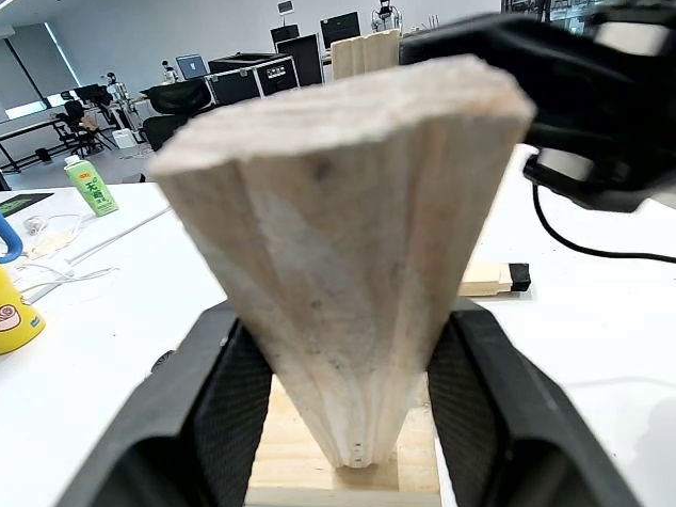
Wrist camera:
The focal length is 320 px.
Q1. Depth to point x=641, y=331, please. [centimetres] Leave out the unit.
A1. 25.2

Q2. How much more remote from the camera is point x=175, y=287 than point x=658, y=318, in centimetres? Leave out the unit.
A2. 19.6

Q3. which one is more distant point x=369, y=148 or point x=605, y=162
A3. point x=605, y=162

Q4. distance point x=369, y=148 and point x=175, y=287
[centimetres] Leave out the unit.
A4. 47.3

